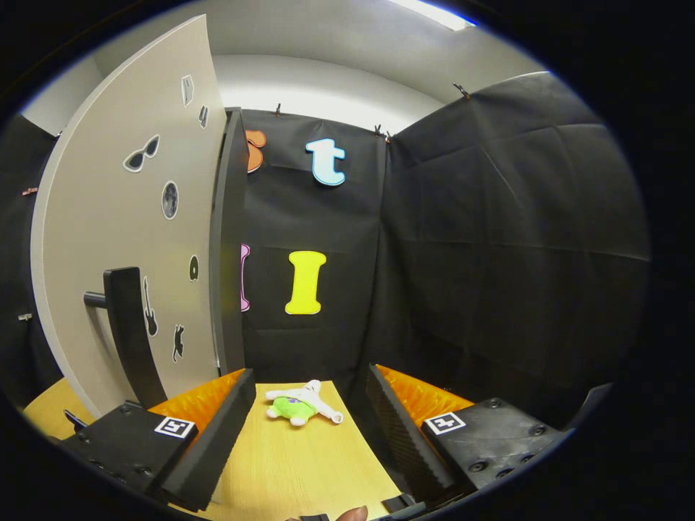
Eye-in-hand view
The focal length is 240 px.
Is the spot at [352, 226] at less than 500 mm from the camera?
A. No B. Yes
A. No
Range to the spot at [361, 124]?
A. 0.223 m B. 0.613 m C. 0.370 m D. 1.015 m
D. 1.015 m
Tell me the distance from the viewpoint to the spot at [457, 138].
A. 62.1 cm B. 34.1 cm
A. 62.1 cm
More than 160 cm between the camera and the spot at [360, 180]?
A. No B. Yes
A. No
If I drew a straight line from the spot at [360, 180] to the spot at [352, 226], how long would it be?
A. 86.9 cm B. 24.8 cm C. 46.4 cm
B. 24.8 cm
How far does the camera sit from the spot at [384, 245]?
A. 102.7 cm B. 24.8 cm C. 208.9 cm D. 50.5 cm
A. 102.7 cm
